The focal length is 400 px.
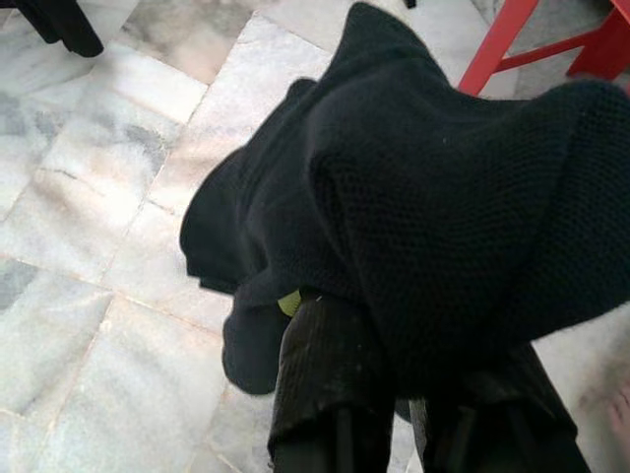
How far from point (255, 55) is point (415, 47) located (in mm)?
860

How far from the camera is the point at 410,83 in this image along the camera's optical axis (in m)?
0.098

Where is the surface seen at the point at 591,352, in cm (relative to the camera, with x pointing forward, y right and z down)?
(63.6, 44.5, 19.5)

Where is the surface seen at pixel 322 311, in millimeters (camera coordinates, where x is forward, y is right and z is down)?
(62, 1, 13)

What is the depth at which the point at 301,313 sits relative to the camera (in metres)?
0.064

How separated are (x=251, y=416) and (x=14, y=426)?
0.406 m

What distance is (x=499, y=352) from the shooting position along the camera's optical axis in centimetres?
5.7

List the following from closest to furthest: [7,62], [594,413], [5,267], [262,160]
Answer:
[262,160] → [594,413] → [5,267] → [7,62]

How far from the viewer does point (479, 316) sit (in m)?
0.055

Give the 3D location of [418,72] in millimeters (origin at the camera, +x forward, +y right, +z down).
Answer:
(103, 27, -41)

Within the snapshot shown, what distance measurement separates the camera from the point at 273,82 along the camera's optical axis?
33.78 inches

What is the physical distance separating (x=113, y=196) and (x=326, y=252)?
2.763ft

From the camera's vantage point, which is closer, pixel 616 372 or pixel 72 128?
pixel 616 372

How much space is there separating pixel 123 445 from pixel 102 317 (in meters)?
0.218

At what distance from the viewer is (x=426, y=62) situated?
11.1 cm

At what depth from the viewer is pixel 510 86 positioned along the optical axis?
81.8 cm

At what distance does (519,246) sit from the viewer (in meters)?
0.054

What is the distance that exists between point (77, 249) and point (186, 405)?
374mm

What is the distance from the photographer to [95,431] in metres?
0.646

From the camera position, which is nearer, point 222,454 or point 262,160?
point 262,160

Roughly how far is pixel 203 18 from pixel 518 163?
1.066m

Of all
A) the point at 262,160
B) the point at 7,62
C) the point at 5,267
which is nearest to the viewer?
the point at 262,160

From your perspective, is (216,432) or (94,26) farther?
(94,26)
